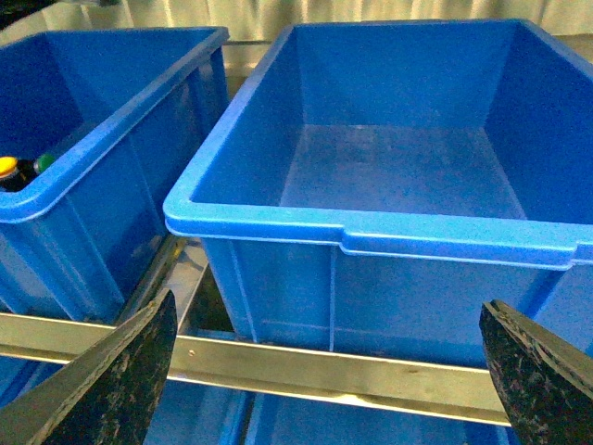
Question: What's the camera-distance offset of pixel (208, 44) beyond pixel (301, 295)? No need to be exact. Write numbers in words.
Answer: Two hundred seventy-three millimetres.

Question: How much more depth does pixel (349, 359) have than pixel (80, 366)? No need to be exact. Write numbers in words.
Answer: Two hundred twenty-seven millimetres.

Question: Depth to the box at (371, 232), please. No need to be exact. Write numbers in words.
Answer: Two hundred millimetres.

